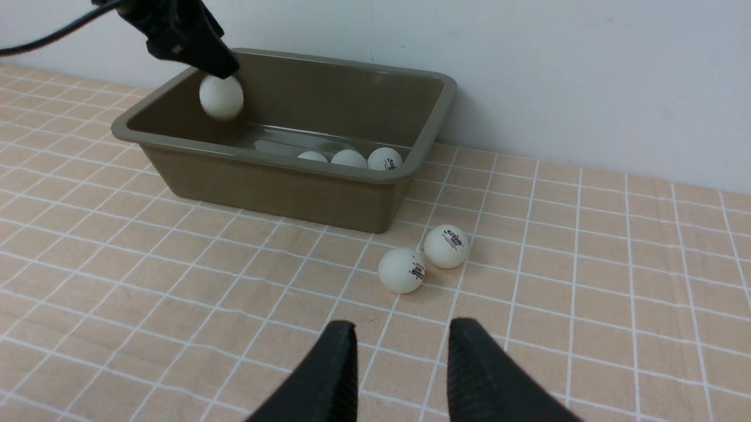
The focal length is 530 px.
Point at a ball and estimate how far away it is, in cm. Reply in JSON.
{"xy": [402, 264], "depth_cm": 44.3}
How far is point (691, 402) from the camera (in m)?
0.380
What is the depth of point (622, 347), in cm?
41.9
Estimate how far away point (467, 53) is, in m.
0.596
